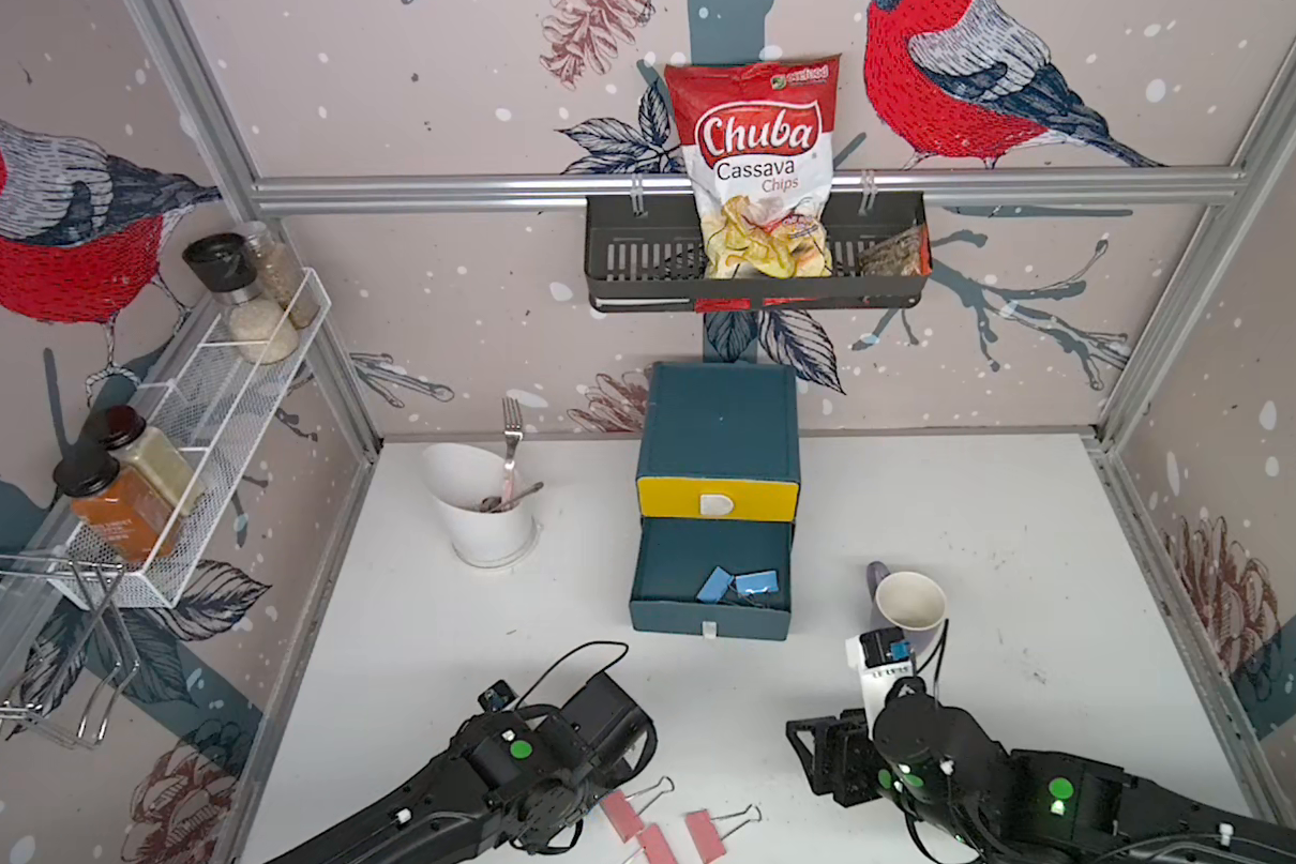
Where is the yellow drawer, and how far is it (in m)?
(668, 498), 0.901 m
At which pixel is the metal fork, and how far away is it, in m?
(514, 414), 1.043 m
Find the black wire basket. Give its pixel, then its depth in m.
(879, 267), 0.913 m
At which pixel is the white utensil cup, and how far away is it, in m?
(502, 531), 1.026 m
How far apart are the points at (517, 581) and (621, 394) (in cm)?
34.4
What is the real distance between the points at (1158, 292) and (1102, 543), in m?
0.36
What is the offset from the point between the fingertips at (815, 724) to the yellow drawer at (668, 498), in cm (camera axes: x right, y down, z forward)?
-14.9, -22.1, 14.2
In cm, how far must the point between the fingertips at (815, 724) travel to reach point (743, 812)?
17.3
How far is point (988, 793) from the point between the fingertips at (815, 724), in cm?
22.8
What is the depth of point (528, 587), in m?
1.07
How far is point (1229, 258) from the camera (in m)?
1.00
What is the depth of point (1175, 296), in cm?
106.7
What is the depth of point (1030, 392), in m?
1.23
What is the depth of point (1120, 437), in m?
1.24
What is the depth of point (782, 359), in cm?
119.6
